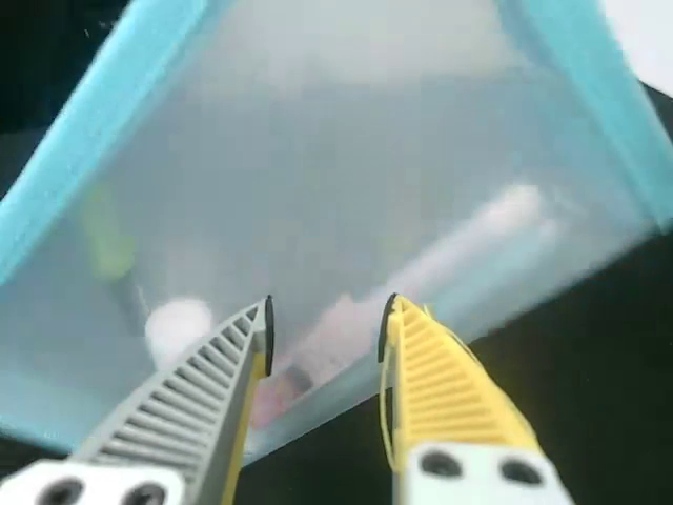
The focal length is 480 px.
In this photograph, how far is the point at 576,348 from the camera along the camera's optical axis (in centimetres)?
31.1

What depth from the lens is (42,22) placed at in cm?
49.9

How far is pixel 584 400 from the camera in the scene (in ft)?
0.923

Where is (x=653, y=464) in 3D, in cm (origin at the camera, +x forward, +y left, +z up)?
(25.2, -17.4, -11.6)

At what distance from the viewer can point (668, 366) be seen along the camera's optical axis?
12.03 inches

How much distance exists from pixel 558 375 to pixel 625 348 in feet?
0.191

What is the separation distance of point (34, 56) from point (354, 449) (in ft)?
1.666

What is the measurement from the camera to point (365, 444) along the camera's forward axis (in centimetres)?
25.0

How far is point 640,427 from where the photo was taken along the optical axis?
0.269 meters

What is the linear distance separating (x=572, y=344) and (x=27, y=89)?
559 mm

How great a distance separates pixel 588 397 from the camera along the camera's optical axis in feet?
0.928

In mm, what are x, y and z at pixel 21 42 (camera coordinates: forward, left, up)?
(486, 309, 207)

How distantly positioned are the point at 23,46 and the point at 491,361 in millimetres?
530

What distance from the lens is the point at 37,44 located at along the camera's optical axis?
0.499 meters

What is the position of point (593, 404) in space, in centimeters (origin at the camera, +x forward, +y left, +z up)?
(27.9, -15.6, -9.2)

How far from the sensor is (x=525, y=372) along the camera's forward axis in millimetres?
292
